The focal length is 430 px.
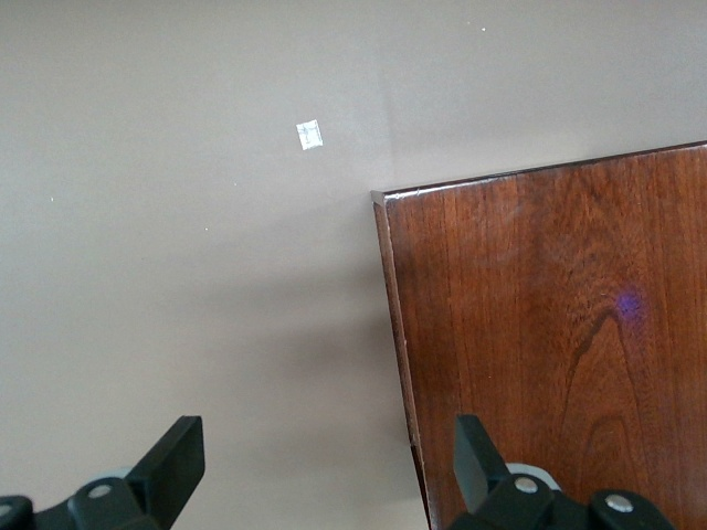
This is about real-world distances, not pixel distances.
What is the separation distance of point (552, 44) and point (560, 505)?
0.526 meters

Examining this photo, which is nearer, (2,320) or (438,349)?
(438,349)

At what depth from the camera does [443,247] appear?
312 millimetres

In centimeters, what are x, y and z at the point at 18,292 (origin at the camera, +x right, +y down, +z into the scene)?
(-41.7, 2.7, 52.3)

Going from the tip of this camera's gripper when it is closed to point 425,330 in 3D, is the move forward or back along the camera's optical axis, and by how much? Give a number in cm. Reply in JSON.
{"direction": "forward", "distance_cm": 16.0}

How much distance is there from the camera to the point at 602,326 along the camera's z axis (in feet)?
1.072

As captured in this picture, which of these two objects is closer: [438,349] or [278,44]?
[438,349]

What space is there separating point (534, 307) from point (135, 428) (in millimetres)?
519

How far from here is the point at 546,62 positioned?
1.605 feet

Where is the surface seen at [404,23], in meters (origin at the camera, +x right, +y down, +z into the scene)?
(0.054, -0.278, 0.479)

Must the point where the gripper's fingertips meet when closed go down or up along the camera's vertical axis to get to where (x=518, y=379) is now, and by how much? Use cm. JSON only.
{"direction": "down", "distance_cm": 2.3}

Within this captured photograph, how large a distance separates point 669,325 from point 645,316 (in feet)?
0.070

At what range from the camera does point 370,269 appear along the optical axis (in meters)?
0.528

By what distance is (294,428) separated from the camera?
563 mm

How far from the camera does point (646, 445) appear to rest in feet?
1.138

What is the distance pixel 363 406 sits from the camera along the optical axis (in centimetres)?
55.9

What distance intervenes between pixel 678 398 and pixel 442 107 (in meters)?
0.367

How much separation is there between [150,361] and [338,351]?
0.240 metres

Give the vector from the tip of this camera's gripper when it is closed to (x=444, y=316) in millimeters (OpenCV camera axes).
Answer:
(76, -27, 158)

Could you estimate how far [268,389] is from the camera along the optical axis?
0.552 metres

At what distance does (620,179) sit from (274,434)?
0.485 m

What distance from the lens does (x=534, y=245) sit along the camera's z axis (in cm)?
31.4

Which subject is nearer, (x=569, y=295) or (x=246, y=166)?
(x=569, y=295)

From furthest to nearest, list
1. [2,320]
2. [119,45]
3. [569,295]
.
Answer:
[2,320] → [119,45] → [569,295]

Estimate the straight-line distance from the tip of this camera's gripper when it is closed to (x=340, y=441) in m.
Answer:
0.436

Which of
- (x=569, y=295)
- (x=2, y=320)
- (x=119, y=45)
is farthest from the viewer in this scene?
(x=2, y=320)

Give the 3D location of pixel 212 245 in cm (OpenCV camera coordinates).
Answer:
(-17.5, -2.9, 51.9)
